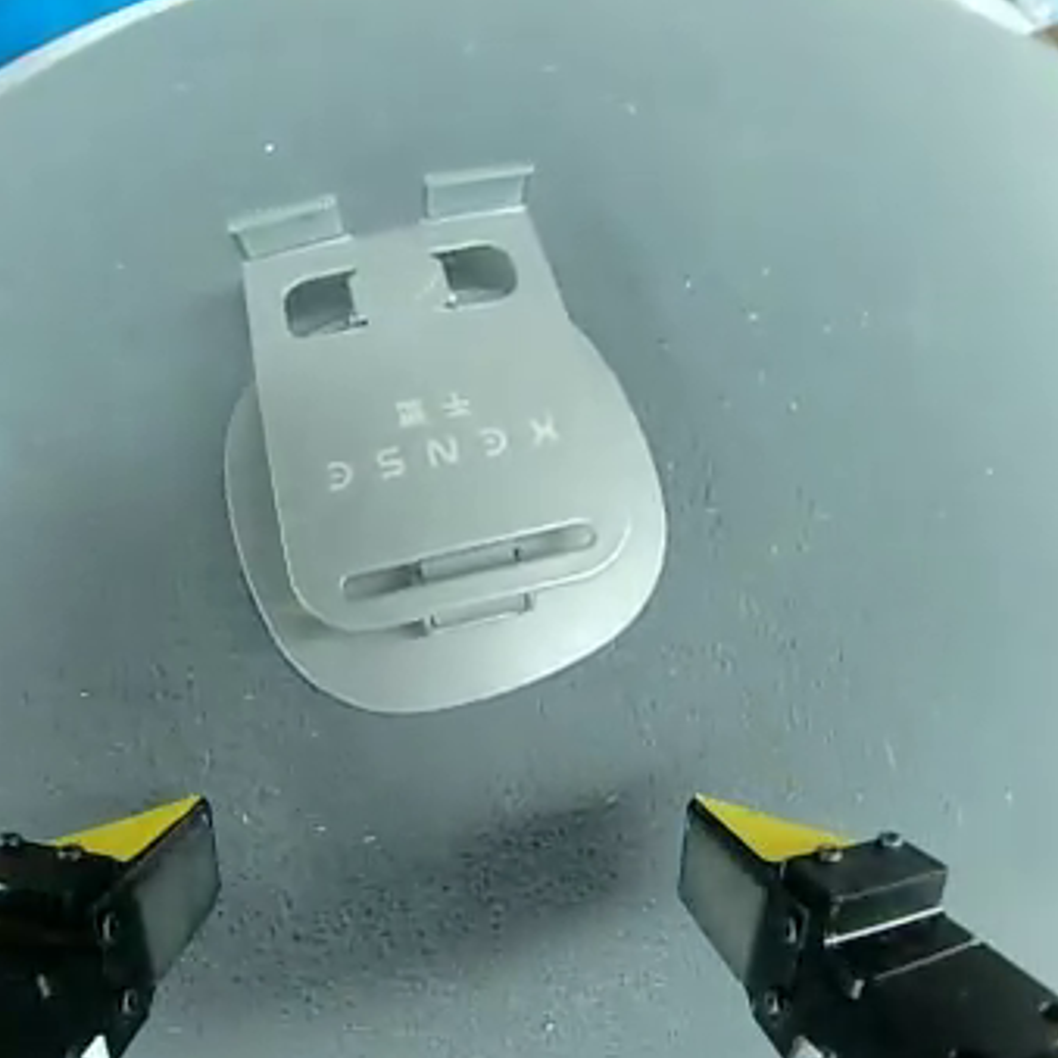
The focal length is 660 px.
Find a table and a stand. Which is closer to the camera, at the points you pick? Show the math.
Table: pixel (919, 376), depth ≈ 13.8 cm
Stand: pixel (435, 482), depth ≈ 11.0 cm
Comparison: 11.0 < 13.8
Closer to the camera: stand
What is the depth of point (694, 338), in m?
0.137
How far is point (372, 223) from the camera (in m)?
0.140
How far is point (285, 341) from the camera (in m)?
0.115
